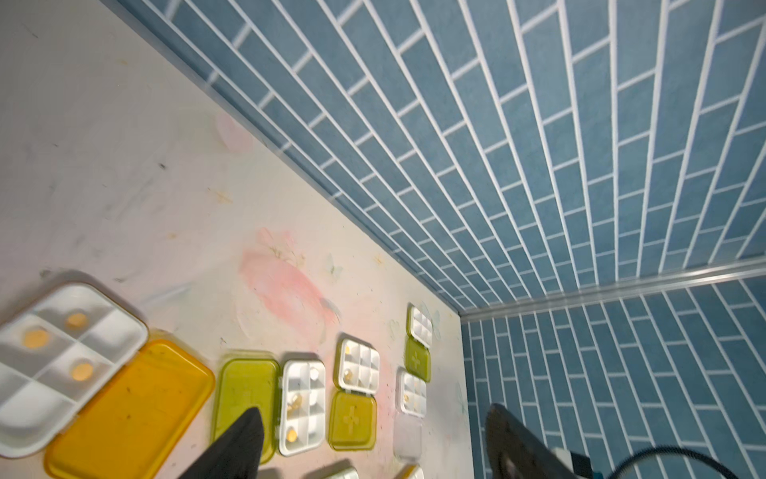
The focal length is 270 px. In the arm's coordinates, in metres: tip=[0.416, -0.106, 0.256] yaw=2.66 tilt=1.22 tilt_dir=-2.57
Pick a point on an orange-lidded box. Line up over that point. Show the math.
Orange-lidded box: at (62, 352)
Going straight down, the gripper lands at: (139, 409)
Offset right in the image ≈ -0.058 m
Offset up in the image ≈ 0.035 m
Image right, in the arm's axes = (cos(yaw), sin(yaw)) = (cos(2.66), sin(2.66)) = (-0.886, 0.463)
Image up, in the arm's axes = (-sin(yaw), cos(yaw)) = (-0.463, -0.886)
Move = offset right × image right + offset up × image up = -0.058 × (-0.886, 0.463) + 0.035 × (-0.463, -0.886) = (0.035, -0.058) m
Target = tip + move = (0.416, -0.106) + (0.035, -0.058) = (0.451, -0.164) m
Length of the move = √(0.035² + (-0.058)²) = 0.068 m
Lined up to begin with (within 0.02 m)? 0.068 ≥ 0.02, so no
